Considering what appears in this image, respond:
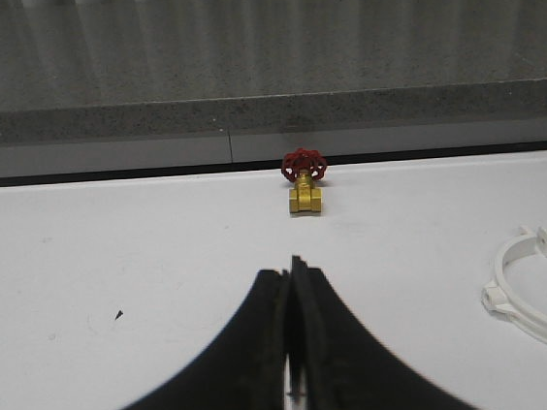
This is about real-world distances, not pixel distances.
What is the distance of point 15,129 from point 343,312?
55.9cm

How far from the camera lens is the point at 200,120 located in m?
0.55

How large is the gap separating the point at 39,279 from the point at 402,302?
32.4 centimetres

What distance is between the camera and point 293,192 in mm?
500

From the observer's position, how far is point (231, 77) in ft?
1.94

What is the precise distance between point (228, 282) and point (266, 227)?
85 millimetres

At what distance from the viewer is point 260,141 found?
1.869 feet

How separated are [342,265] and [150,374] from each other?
18.5cm

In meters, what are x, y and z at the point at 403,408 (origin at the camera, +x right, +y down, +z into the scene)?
(0.017, 0.027, 0.063)

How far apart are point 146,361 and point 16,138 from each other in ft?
1.12

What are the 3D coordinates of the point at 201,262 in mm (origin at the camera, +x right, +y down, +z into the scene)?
(-68, 54, 452)

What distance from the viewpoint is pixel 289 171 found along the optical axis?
0.55 meters

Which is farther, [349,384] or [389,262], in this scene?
[389,262]

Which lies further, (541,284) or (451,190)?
(451,190)

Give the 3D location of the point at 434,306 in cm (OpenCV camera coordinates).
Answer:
(13.0, 8.2, 38.2)

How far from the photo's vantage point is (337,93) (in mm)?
528

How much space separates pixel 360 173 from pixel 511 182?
0.545 feet

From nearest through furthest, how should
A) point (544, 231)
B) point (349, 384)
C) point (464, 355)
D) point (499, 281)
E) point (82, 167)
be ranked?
1. point (349, 384)
2. point (464, 355)
3. point (499, 281)
4. point (544, 231)
5. point (82, 167)

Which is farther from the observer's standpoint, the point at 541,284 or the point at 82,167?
the point at 82,167

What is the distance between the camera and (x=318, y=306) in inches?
3.95

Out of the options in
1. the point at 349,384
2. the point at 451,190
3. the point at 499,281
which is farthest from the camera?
the point at 451,190

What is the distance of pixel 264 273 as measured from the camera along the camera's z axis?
0.403 ft

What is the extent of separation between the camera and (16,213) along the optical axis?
1.784 feet
